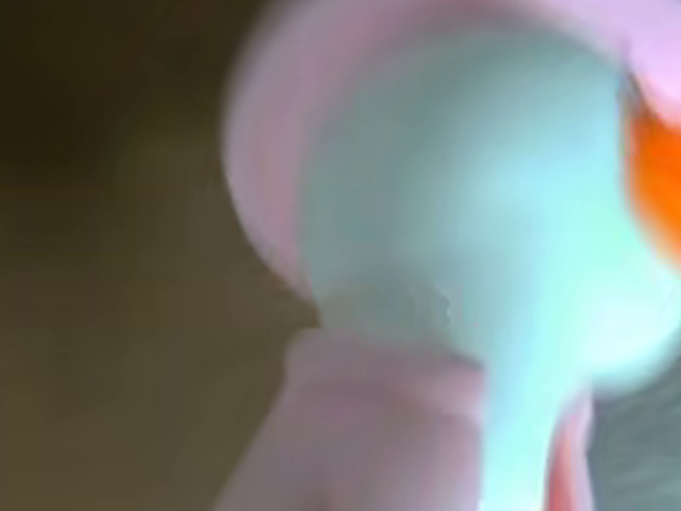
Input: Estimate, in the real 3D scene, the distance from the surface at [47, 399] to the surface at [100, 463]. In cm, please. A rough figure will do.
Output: 2
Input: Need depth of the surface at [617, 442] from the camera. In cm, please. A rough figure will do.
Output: 21
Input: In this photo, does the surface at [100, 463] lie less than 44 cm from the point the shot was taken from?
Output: Yes.
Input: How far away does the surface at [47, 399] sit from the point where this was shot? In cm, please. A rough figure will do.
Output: 19
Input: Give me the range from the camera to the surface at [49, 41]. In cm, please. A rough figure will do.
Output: 18
